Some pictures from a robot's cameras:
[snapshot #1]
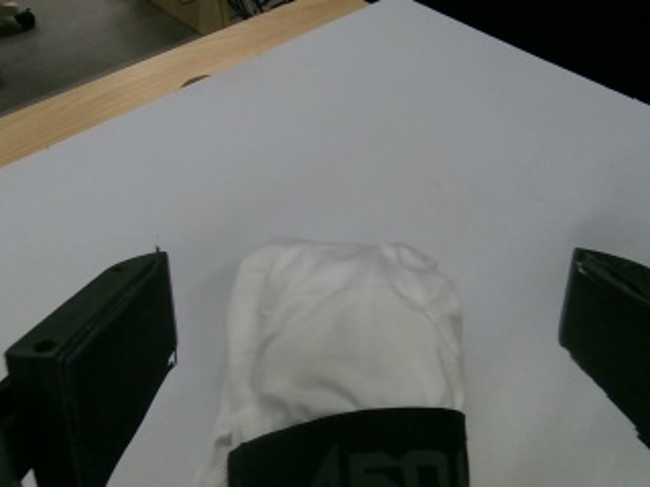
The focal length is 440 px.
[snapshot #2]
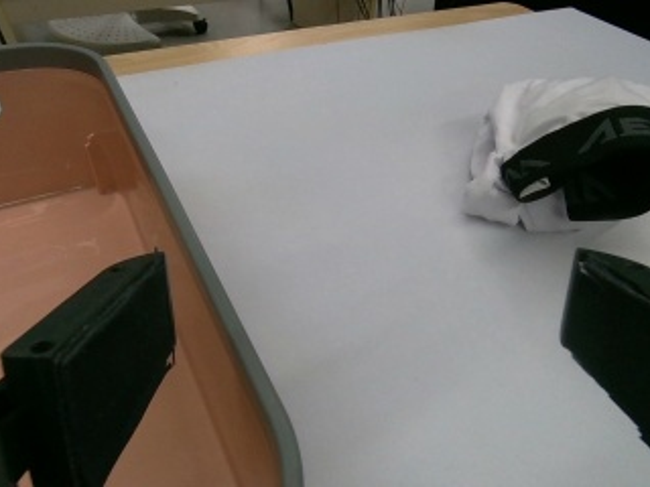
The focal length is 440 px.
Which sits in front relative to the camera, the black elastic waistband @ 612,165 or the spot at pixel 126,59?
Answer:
The black elastic waistband @ 612,165.
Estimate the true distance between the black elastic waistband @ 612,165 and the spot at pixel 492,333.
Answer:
116mm.
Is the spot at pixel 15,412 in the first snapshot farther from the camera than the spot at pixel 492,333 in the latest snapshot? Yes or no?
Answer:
No.
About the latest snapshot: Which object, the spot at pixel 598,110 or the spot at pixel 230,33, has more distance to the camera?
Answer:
The spot at pixel 230,33.
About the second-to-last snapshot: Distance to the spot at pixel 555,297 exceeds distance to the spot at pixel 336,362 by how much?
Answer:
110mm.
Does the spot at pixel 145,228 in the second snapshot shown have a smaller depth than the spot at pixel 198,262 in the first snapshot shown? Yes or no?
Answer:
Yes.
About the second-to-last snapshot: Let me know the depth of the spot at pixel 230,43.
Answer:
459mm.
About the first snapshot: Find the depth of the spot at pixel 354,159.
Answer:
326mm.
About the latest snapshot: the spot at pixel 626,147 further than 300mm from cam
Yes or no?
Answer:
No.
